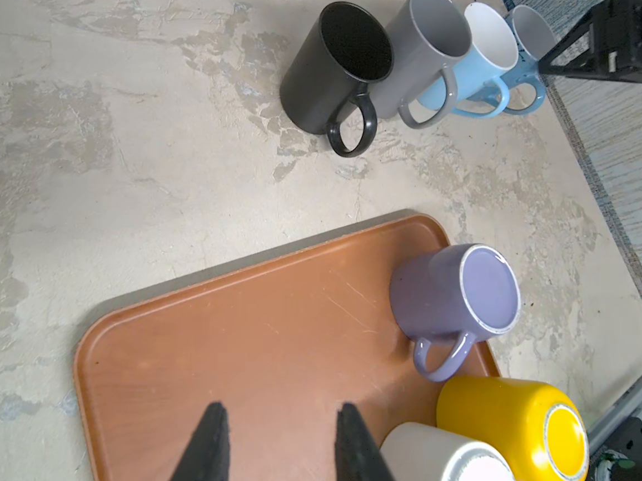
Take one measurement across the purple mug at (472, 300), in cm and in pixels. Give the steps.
True size ≈ 11.3 cm
Edges: (402, 330), (517, 282)
Size in the image = √((517 - 402)² + (330 - 282)²) = 125 px
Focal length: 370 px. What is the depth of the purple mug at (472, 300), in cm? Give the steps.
Depth = focal length × true size / size in the image = 370 × 11.3 / 125 = 33.4 cm
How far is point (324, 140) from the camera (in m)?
0.417
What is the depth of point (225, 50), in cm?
39.9
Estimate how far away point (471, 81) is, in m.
0.428
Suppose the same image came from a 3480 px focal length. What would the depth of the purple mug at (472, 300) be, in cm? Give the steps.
Depth = focal length × true size / size in the image = 3480 × 11.3 / 125 = 314.6 cm
